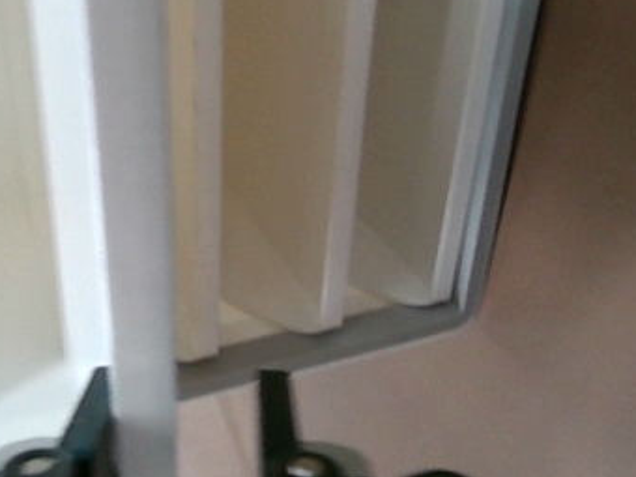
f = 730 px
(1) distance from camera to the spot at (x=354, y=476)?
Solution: 12.8 centimeters
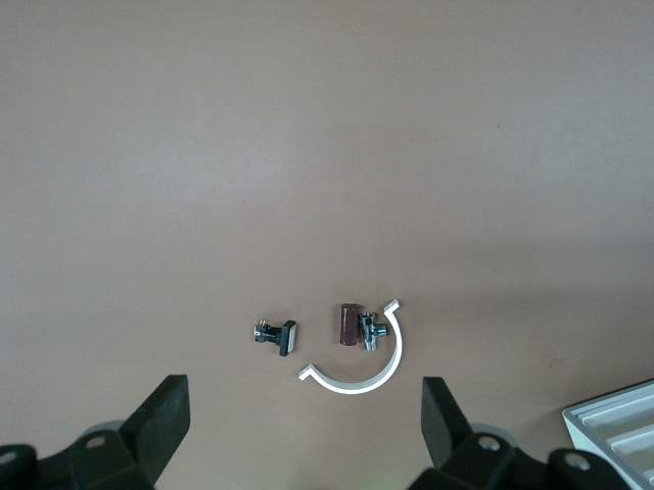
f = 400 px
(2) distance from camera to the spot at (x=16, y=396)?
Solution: 67.9 centimeters
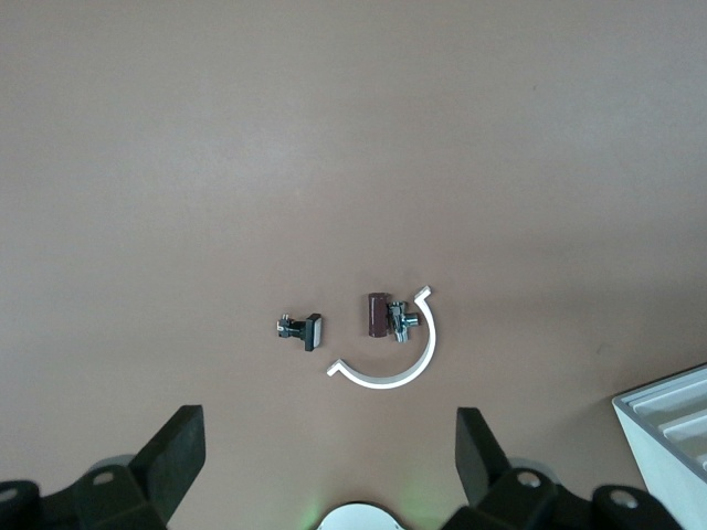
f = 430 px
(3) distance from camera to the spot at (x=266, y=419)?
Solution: 68.4 centimeters
